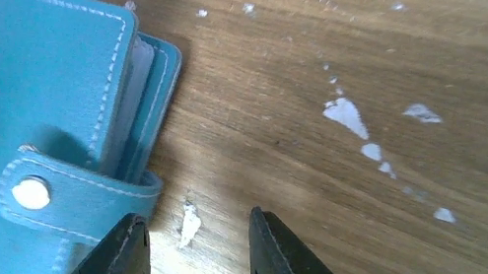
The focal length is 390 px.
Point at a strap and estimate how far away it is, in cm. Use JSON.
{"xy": [50, 194], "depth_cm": 10.6}
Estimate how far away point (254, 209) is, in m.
0.101
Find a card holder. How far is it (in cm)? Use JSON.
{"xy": [72, 88], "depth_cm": 11.3}
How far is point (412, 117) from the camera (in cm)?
10.2
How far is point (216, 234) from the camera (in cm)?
12.0
